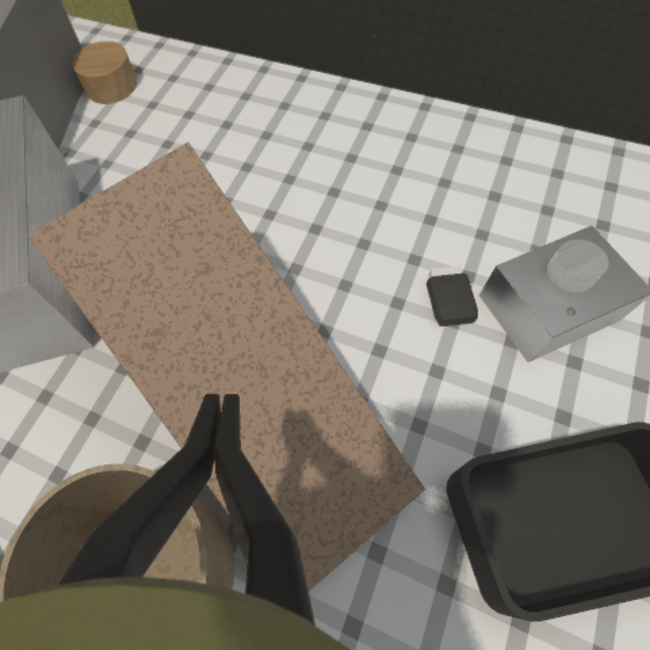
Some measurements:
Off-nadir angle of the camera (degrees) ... 27°
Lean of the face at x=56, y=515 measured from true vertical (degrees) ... 0°
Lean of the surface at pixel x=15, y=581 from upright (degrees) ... 0°
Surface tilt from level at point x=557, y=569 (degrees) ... 0°
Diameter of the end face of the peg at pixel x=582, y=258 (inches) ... 1.0 in
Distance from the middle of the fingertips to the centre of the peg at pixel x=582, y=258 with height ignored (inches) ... 7.8 in
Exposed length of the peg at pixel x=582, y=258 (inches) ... 0.5 in
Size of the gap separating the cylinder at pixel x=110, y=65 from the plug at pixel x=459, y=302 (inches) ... 11.4 in
